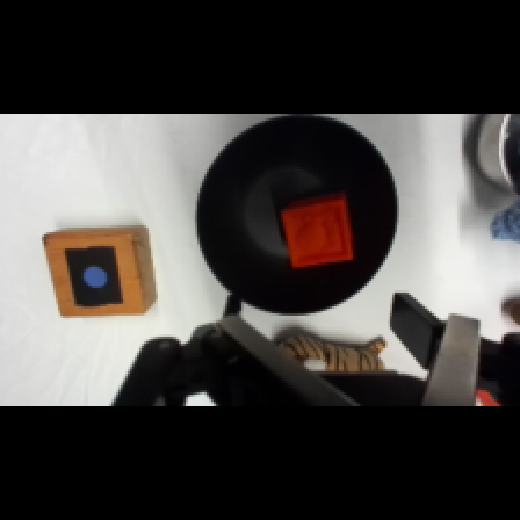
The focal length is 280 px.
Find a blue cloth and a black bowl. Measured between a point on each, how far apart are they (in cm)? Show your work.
Blue cloth: pixel (507, 224), depth ≈ 25.2 cm
Black bowl: pixel (277, 163), depth ≈ 29.0 cm
Difference in the image plane ≈ 21.5 cm
Depth difference = 29.0 − 25.2 = 3.8 cm
Total distance = √(difference in the image plane² + depth difference²) = √(21.5² + 3.8²) = 21.8 cm
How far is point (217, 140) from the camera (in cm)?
28.6
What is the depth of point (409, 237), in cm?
31.8
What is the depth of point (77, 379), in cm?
35.7
